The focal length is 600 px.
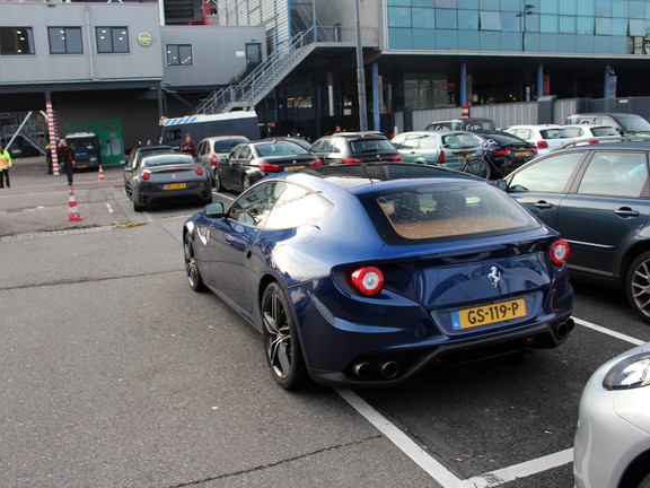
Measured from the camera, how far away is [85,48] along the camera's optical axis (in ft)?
111

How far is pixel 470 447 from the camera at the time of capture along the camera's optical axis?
10.8 feet

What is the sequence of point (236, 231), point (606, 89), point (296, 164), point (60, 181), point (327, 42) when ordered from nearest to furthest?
point (236, 231) → point (296, 164) → point (60, 181) → point (327, 42) → point (606, 89)

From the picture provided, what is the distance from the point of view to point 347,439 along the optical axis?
3.44m

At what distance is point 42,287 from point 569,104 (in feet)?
120

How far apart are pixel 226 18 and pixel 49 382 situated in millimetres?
55752

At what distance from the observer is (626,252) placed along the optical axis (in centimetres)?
551

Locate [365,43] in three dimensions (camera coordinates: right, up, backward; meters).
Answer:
(2.29, 11.48, -34.23)

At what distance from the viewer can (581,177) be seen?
20.4 ft

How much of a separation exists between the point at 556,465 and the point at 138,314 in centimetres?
436

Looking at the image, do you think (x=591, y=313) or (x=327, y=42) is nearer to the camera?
(x=591, y=313)

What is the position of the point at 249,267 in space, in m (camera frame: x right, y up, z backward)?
(-0.59, -0.18, -4.68)

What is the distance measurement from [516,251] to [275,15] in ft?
134

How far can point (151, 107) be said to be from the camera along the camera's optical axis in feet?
147

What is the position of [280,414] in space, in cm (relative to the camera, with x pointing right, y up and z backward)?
(-28, -108, -380)

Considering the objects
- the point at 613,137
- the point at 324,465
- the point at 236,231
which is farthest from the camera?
the point at 613,137

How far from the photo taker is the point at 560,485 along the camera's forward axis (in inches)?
115

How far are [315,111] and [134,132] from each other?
13.6 m

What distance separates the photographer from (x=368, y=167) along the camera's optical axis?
194 inches

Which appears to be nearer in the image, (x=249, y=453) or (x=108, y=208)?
(x=249, y=453)

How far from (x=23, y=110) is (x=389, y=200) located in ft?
152

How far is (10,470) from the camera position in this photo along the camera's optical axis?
3201 mm

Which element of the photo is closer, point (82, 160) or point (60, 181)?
point (60, 181)
